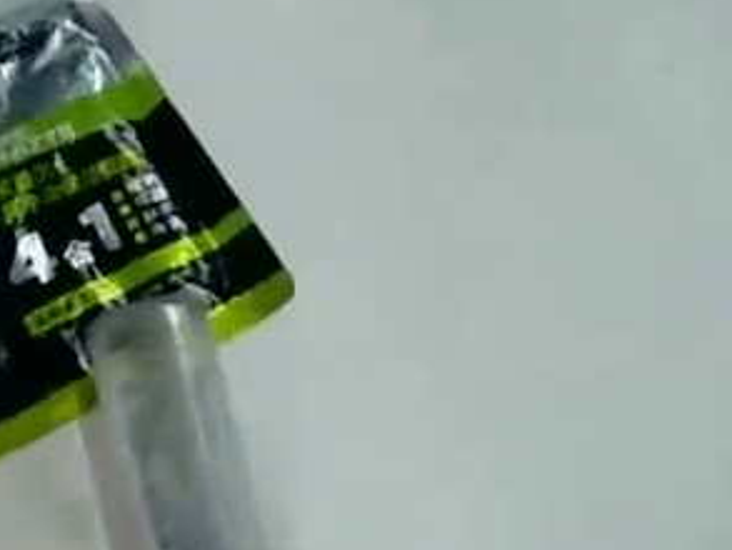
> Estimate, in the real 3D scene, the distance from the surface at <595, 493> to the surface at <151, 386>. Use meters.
0.147 meters
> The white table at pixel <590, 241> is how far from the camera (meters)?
0.197 meters
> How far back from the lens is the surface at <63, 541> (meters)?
0.103 meters
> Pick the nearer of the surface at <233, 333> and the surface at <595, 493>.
the surface at <233, 333>
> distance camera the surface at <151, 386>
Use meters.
0.101 meters
